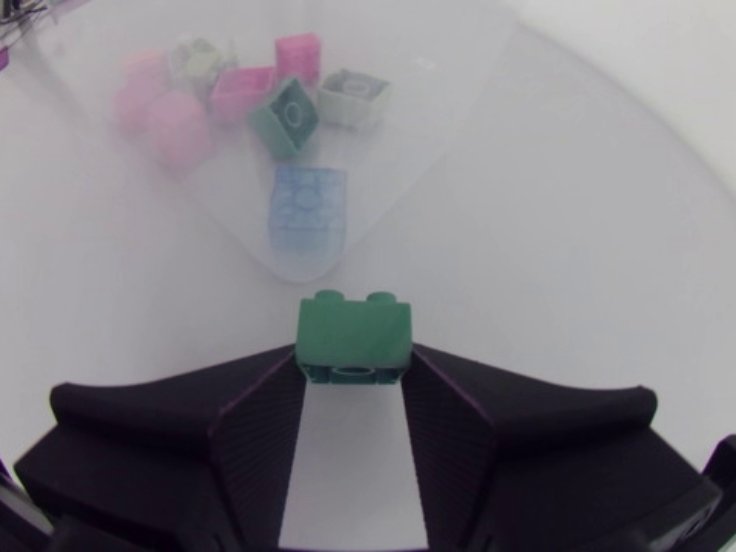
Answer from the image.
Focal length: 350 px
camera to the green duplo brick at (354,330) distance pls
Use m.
0.094 meters.
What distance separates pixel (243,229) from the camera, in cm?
15.5 centimeters.
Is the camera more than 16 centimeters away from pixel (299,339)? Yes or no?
No.
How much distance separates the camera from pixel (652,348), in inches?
6.1 inches.
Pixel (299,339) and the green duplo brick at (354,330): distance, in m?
0.015 meters.
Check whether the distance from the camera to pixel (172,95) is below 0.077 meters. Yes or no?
No.
